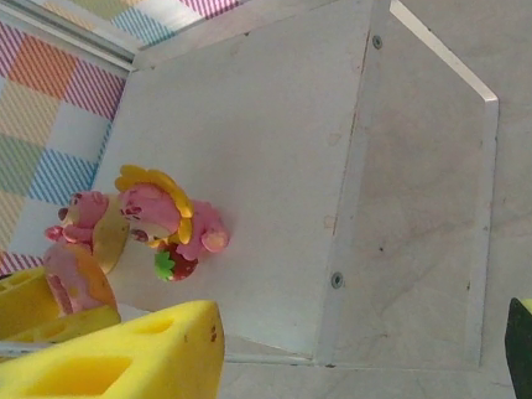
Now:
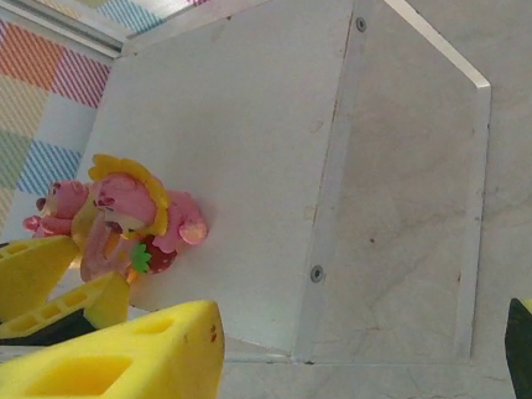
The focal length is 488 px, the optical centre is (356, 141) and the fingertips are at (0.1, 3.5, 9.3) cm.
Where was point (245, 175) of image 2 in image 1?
[265, 185]
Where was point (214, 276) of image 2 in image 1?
[235, 283]
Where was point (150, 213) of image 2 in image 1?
[175, 222]
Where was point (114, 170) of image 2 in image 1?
[141, 180]
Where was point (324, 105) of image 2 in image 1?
[343, 119]
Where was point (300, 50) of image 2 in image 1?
[318, 65]
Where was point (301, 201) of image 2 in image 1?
[320, 211]
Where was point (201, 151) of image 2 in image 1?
[220, 163]
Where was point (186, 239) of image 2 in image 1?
[207, 247]
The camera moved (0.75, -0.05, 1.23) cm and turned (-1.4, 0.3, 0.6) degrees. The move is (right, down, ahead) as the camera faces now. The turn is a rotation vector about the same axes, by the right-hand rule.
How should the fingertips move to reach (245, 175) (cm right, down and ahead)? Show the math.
In image 1: (265, 185)
Lens distortion: small
Without the rotation = (265, 185) rotated by (1.4, -0.3, -0.6) degrees = (263, 174)
Parallax in x = 263 - 245 = 18 px
Pixels from centre = 263 - 356 = -93 px
Depth = (focal length * move right - pixels from centre * move ahead) / parallax = (488 * 0.75 - (-93) * 1.23) / 18 = (366 - (-114.39)) / 18 = 480.39 / 18 = 26.7 cm
Right of the camera = (x - centre x) * depth / focal length = (245 - 356) * 26.7 / 488 = -6.1 cm
Down from the camera = (y - centre y) * depth / focal length = (175 - 141) * 26.7 / 488 = 1.9 cm
Offset = (right, down, depth) - fingertips = (-6.1, 1.9, 26.7) - (0.1, 3.5, 9.3) = (-6.2, -1.6, 17.4) cm
Between the fingers? no
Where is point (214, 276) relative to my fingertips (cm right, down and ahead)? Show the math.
In image 1: (235, 283)
Lens distortion: small
Without the rotation = (235, 283) rotated by (1.4, -0.3, -0.6) degrees = (235, 272)
Parallax in x = 235 - 214 = 21 px
Pixels from centre = 235 - 356 = -121 px
Depth = (focal length * move right - pixels from centre * move ahead) / parallax = (488 * 0.75 - (-121) * 1.23) / 21 = (366 - (-148.83)) / 21 = 514.83 / 21 = 24.5 cm
Right of the camera = (x - centre x) * depth / focal length = (214 - 356) * 24.5 / 488 = -7.1 cm
Down from the camera = (y - centre y) * depth / focal length = (276 - 141) * 24.5 / 488 = 6.8 cm
Offset = (right, down, depth) - fingertips = (-7.1, 6.8, 24.5) - (0.1, 3.5, 9.3) = (-7.2, 3.3, 15.2) cm
Between the fingers? no
